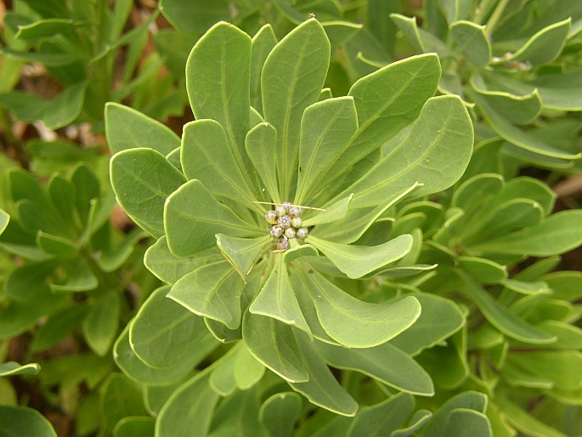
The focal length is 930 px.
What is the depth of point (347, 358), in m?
0.433
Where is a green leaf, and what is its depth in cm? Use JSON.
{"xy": [292, 90], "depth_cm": 38.1}
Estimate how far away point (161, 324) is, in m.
0.403
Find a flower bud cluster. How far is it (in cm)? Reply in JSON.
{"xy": [285, 224], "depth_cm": 39.8}
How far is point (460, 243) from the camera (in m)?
0.530
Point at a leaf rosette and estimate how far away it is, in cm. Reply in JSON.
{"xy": [300, 168], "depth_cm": 39.5}
